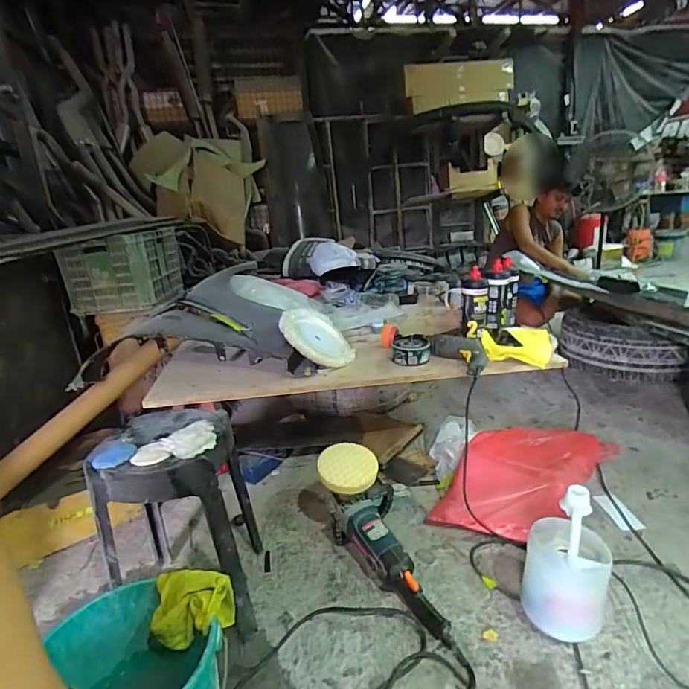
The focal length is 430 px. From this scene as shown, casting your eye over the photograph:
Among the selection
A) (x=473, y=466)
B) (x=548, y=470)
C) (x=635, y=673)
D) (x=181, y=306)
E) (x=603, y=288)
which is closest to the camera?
(x=635, y=673)

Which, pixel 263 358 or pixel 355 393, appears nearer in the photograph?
pixel 263 358

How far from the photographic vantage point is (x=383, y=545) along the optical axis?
1.00 metres

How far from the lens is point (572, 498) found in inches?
31.55

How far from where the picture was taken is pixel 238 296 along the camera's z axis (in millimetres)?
1637

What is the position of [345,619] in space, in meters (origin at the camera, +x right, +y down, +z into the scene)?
(0.002, 0.590, 0.930)

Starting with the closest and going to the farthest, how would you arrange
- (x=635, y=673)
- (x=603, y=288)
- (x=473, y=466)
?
1. (x=635, y=673)
2. (x=473, y=466)
3. (x=603, y=288)

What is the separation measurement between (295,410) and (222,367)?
54.7 cm

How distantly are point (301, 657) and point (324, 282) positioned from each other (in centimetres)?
164.8

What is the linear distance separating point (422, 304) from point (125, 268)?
1.25 m

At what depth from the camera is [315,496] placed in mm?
1336

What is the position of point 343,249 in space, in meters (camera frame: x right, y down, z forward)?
(-0.007, -0.578, 2.638)

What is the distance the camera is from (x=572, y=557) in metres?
0.79

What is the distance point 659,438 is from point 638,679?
37.57 inches

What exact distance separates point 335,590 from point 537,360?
2.699ft

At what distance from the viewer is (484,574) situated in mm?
1008

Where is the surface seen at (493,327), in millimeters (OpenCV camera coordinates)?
(504, -57, 1464)

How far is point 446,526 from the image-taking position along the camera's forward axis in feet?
3.83

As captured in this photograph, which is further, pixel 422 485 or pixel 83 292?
pixel 83 292

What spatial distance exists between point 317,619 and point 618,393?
1.58 meters

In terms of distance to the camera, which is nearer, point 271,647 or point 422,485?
point 271,647

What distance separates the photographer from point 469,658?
2.738 ft

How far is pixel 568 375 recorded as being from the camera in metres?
2.05
